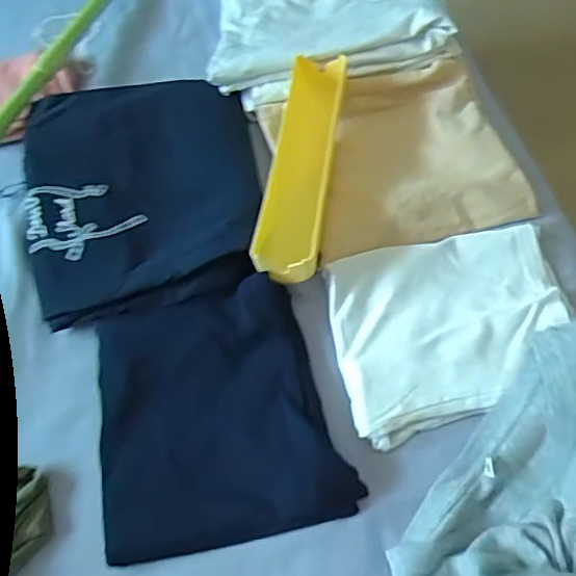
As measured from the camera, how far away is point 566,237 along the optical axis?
58.4 cm

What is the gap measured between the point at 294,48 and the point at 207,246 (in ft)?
0.826

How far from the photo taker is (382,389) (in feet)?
1.639

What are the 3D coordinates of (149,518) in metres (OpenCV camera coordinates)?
(-0.111, 0.184, 0.471)

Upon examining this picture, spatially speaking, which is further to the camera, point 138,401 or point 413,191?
point 413,191

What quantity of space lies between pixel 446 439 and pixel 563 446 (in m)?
0.097

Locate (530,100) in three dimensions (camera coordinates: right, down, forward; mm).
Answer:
(770, -595, 1866)

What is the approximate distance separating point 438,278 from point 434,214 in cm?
6.3

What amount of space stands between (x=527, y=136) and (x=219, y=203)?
4.868 ft

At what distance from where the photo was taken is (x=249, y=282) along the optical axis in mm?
529

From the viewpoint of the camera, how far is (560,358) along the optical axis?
415 mm

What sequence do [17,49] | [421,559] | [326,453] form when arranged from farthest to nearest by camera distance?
[17,49] → [326,453] → [421,559]

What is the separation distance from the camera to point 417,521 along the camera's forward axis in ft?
1.469

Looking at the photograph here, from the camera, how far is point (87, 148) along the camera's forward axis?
2.001 feet

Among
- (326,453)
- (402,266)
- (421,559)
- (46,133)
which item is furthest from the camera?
(46,133)

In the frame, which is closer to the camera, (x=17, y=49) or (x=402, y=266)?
(x=402, y=266)

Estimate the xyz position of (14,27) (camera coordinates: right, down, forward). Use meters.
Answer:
(-0.363, -0.345, 0.780)

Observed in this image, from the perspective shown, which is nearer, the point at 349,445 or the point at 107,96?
the point at 349,445

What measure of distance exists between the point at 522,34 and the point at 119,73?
154.3 cm

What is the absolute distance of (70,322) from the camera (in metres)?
0.548

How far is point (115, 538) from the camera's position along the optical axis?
0.463 m

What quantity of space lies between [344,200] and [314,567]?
12.79 inches

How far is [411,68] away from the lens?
25.63 inches
